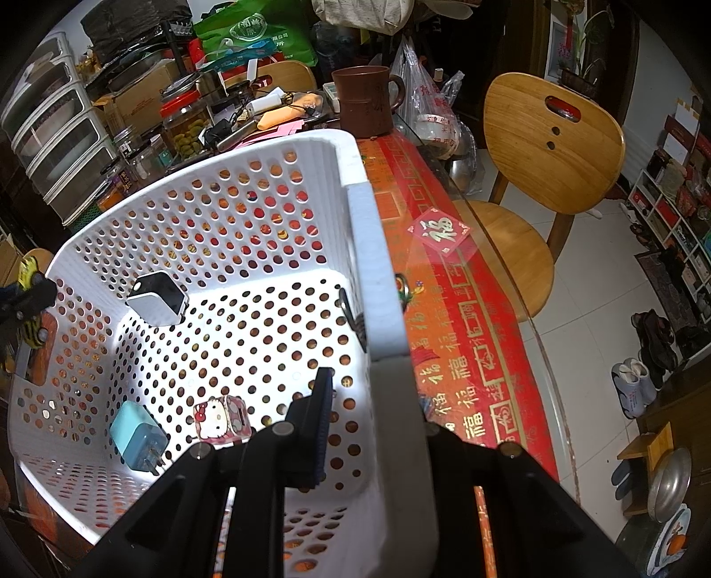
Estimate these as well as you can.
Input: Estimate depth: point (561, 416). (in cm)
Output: 15
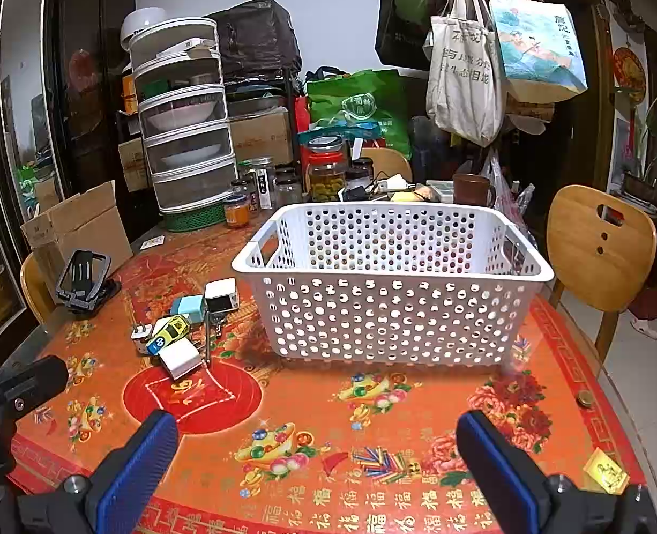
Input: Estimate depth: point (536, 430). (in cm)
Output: 24
